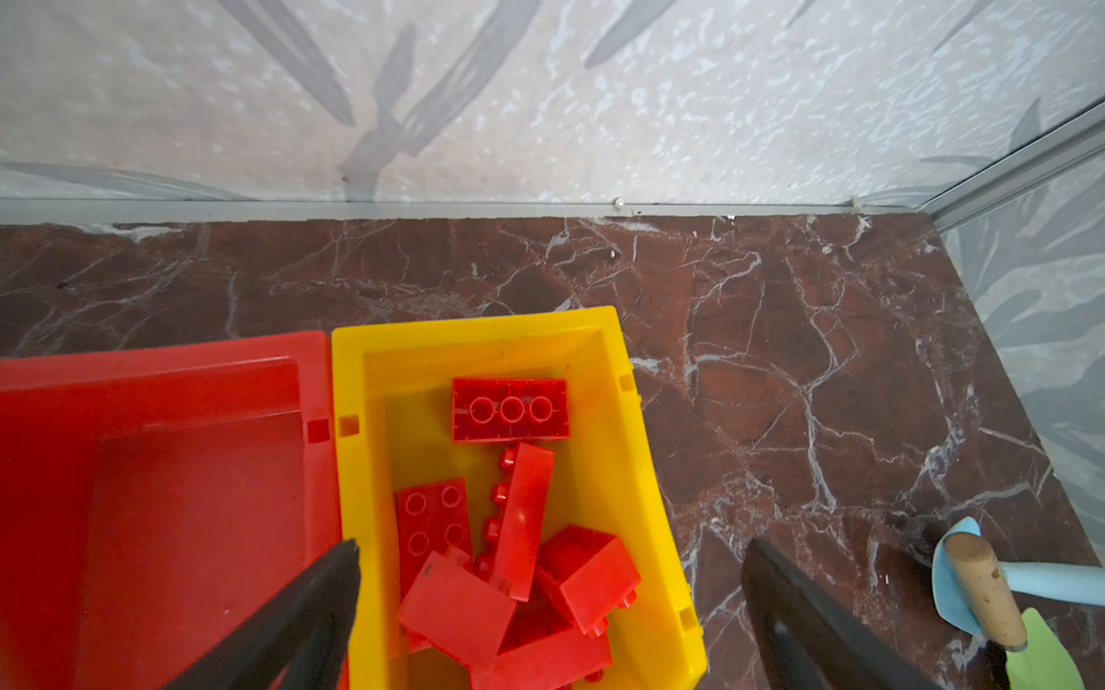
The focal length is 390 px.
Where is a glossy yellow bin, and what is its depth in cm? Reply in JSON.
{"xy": [397, 363], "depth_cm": 16.4}
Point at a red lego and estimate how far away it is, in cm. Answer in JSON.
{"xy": [500, 408], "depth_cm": 20.4}
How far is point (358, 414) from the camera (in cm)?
13.7
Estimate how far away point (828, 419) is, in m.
0.298
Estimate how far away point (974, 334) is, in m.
0.379
